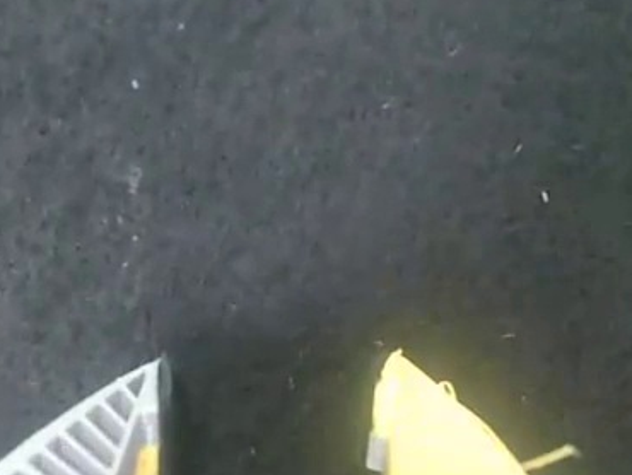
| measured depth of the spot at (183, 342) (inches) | 5 |
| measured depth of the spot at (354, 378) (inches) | 5 |
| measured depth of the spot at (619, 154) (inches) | 5 |
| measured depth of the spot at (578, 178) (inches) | 5 |
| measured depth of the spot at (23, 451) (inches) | 4 |
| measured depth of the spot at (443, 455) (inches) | 4 |
